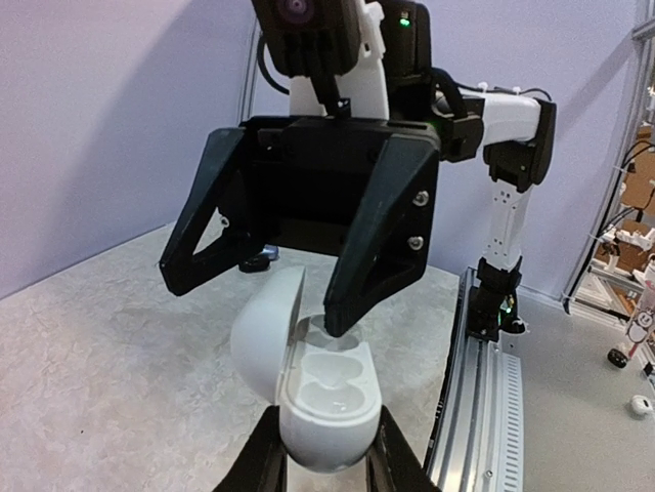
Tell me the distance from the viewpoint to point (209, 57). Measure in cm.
77.7 cm

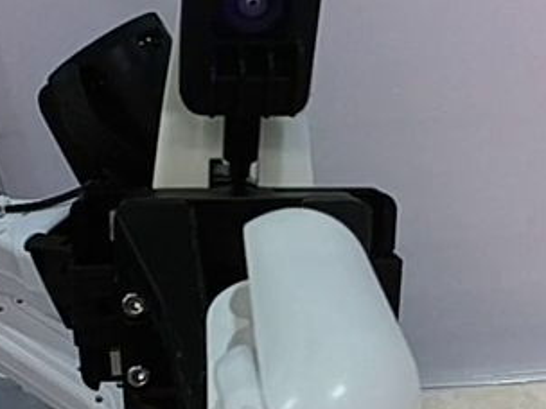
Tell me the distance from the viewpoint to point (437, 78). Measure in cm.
46.9 cm

